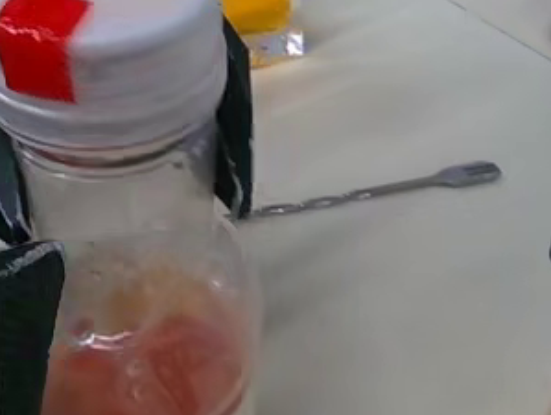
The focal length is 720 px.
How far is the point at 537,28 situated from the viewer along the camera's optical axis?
0.465 meters

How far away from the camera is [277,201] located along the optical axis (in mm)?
352

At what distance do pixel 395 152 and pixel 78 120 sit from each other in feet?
0.960

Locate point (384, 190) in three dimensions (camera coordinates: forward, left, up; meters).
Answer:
(0.355, -0.052, 0.008)

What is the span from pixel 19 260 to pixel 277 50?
1.207 feet

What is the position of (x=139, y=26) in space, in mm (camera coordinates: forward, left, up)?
(97, 19, 24)

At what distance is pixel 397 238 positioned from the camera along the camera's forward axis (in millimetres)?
333

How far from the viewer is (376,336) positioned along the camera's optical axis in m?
0.297

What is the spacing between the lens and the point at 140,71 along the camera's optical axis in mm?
99

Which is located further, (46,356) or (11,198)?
(11,198)

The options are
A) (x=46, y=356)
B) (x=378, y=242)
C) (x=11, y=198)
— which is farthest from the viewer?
(x=378, y=242)

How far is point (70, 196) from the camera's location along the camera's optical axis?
0.114 metres

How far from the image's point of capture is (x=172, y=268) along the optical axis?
133 millimetres

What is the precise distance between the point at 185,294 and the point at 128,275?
0.53 inches

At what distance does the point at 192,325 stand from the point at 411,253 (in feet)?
0.654

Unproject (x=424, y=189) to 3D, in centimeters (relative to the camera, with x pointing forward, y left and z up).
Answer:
(35.8, -7.2, 0.9)

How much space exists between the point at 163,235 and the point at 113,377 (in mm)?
33

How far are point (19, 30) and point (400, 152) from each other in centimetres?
30.1

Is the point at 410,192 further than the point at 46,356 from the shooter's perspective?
Yes

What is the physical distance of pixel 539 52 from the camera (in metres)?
0.447

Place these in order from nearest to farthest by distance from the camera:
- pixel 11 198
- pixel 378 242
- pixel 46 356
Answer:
1. pixel 46 356
2. pixel 11 198
3. pixel 378 242

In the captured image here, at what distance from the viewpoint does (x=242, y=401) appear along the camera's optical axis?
0.538ft
